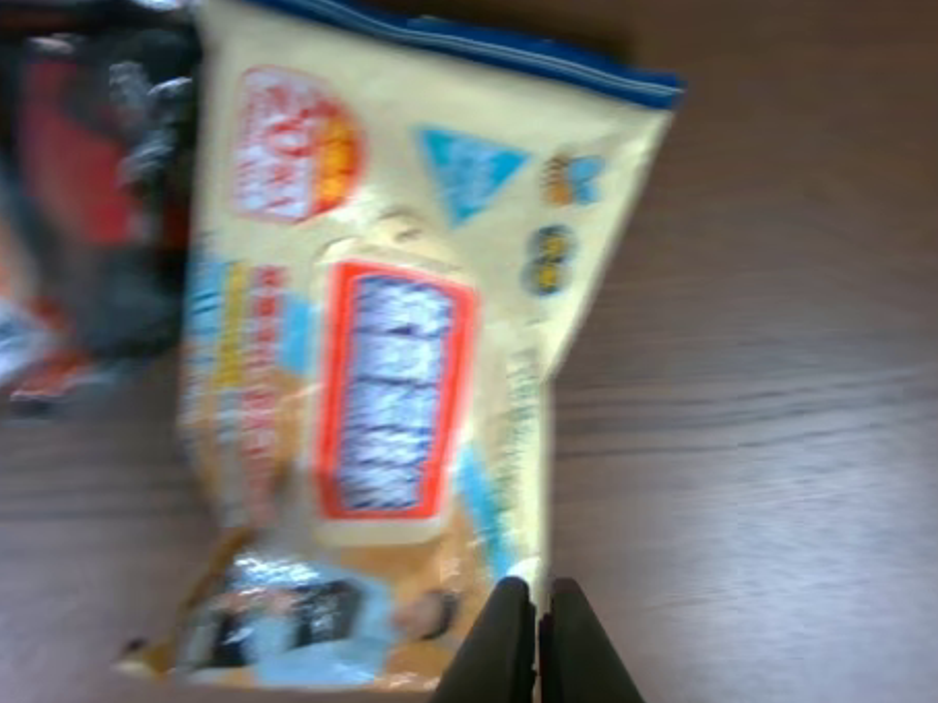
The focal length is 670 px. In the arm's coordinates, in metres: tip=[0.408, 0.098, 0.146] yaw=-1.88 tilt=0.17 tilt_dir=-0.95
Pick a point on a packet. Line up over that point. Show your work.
Packet: at (426, 145)
Where the gripper would land: (497, 369)
Error right in the image ≈ -0.019 m
Error up in the image ≈ 0.066 m
Image right, in the arm's axes = (cos(yaw), sin(yaw)) = (cos(-1.88), sin(-1.88)) = (-0.304, -0.953)
Image up, in the arm's axes = (-sin(yaw), cos(yaw)) = (0.953, -0.304)
Move = error right * image right + error up * image up = -0.019 * (-0.304, -0.953) + 0.066 * (0.953, -0.304) = (0.069, -0.002) m
Goal = tip + move = (0.408, 0.098) + (0.069, -0.002) = (0.477, 0.096) m
Length of the move = sqrt(0.069^2 + (-0.002)^2) = 0.069 m
Lined up before the move (within 0.02 m)? 0.069 >= 0.02, so no
